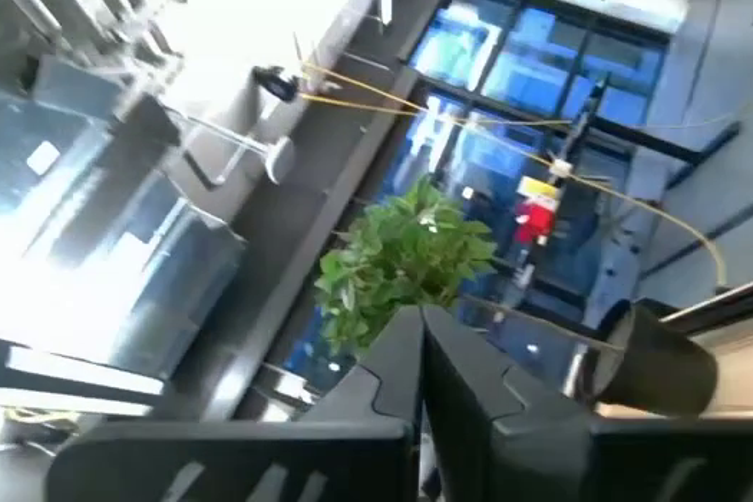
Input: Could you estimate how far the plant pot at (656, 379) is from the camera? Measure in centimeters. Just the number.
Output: 47.1
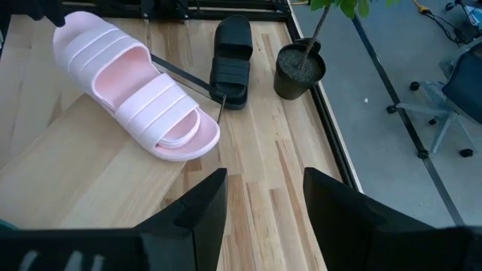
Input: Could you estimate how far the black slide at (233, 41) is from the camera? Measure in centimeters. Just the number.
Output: 57.9
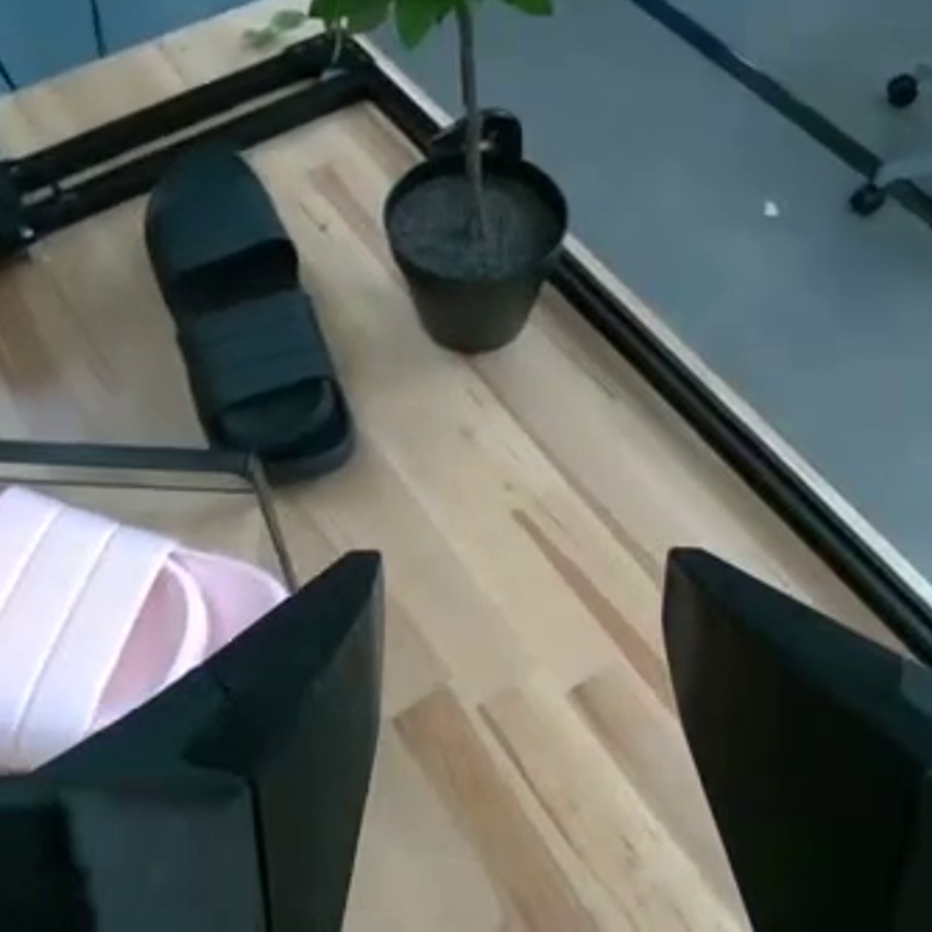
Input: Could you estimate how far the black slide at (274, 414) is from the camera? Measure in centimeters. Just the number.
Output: 57.6
